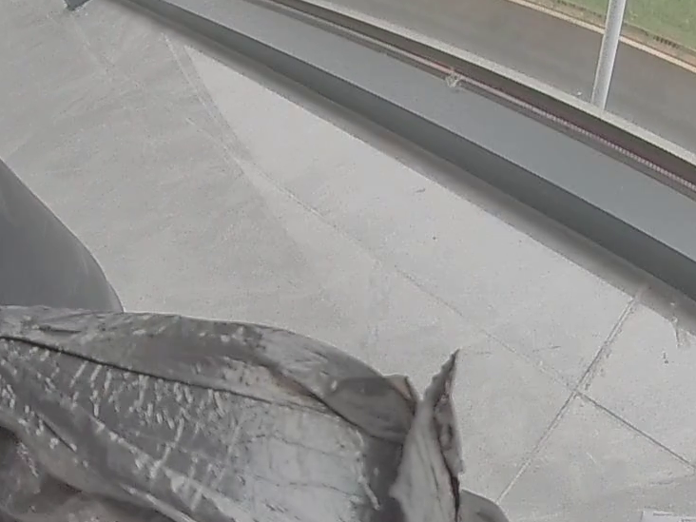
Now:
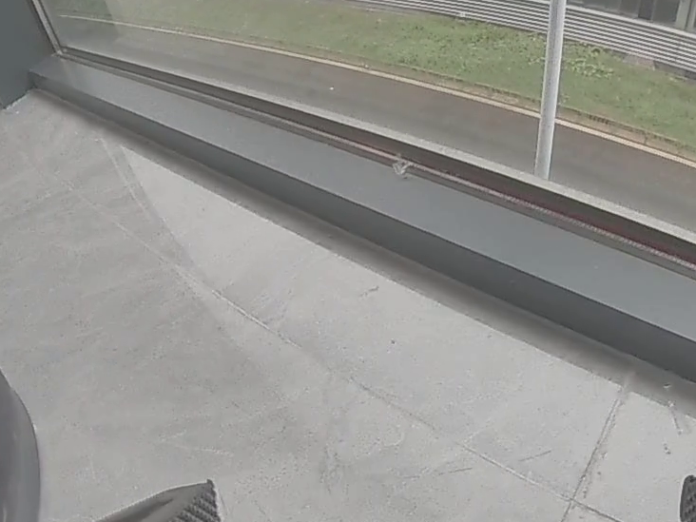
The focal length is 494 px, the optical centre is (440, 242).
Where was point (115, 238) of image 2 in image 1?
[186, 133]
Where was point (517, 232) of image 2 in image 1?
[554, 149]
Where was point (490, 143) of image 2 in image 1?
[542, 65]
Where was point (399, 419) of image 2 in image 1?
[433, 305]
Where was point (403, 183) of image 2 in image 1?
[455, 95]
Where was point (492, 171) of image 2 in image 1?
[541, 92]
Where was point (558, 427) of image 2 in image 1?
[571, 326]
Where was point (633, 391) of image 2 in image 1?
[643, 303]
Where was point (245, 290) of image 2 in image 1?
[305, 184]
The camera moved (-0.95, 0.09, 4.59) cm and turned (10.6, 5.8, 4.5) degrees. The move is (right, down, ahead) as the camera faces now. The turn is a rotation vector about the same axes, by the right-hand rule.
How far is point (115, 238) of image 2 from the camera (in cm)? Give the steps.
Match in image 1: (186, 133)
Lens distortion: too large to triangulate
Estimated depth ≈ 50.0 cm
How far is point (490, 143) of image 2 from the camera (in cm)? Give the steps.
Match in image 1: (542, 65)
Lens distortion: too large to triangulate
Estimated depth ≈ 43.8 cm
